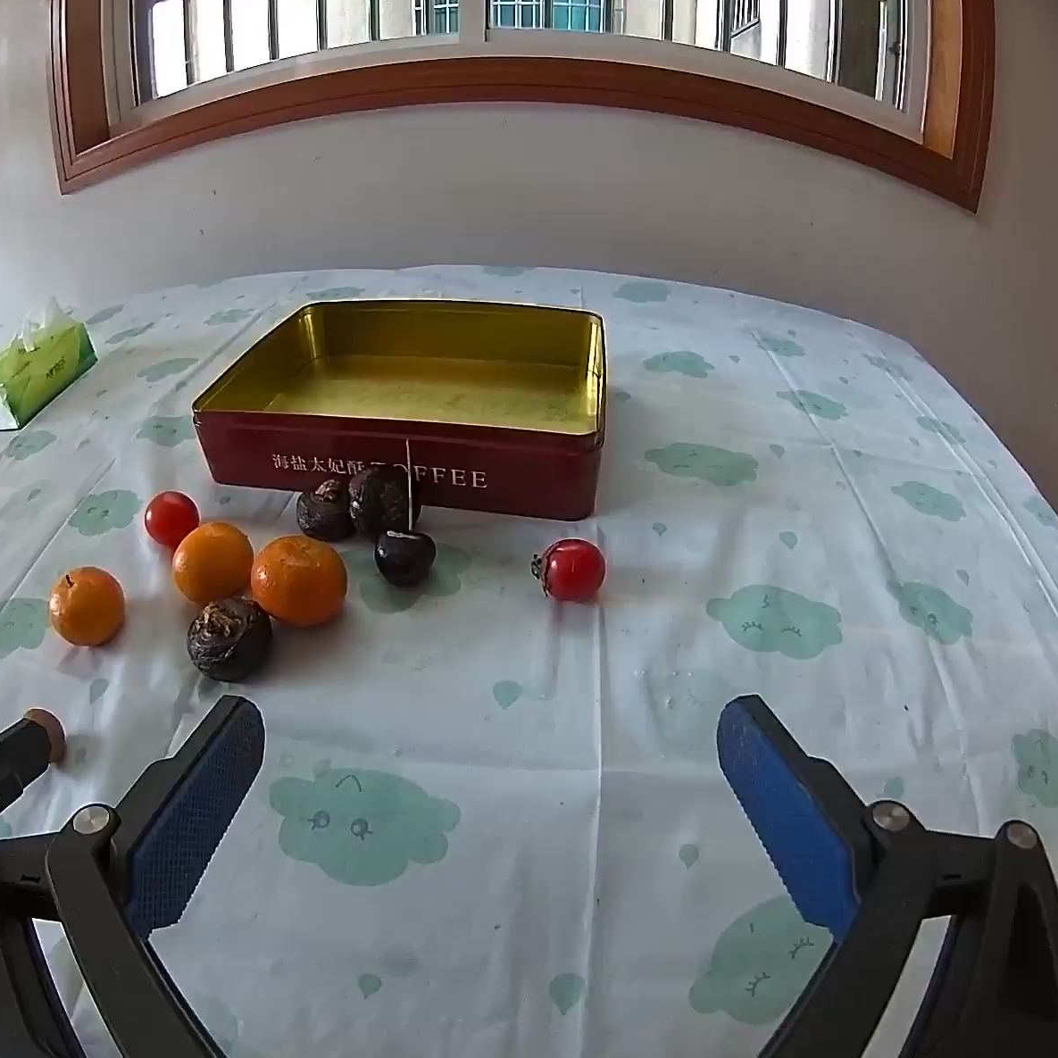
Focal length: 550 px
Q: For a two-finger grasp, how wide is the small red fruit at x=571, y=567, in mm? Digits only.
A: 32
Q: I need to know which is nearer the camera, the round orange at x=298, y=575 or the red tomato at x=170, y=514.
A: round orange
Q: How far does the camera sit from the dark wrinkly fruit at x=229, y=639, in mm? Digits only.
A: 201
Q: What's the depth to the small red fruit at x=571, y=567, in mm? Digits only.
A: 233
